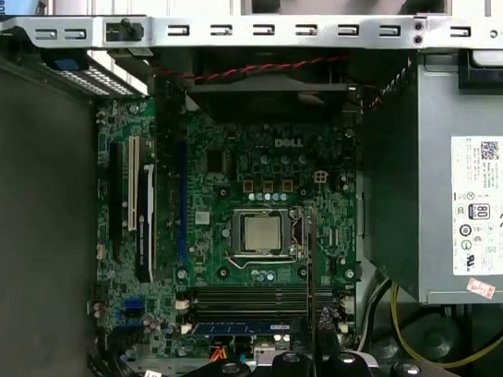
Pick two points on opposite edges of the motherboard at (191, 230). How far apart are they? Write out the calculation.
Physical size ~ 24.2 cm
Opposite edges: (97, 228), (354, 236)
Size in pixels = sqrt((354 - 97)**2 + (236 - 228)**2) = 257 px
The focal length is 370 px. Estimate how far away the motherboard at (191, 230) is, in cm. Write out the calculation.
Depth = focal length * physical size / size in pixels = 370 * 24.2 / 257 = 34.8 cm
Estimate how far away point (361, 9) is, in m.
0.35
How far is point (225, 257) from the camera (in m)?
0.34
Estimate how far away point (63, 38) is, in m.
0.19
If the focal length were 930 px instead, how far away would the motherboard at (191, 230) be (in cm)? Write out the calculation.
Depth = focal length * physical size / size in pixels = 930 * 24.2 / 257 = 87.6 cm
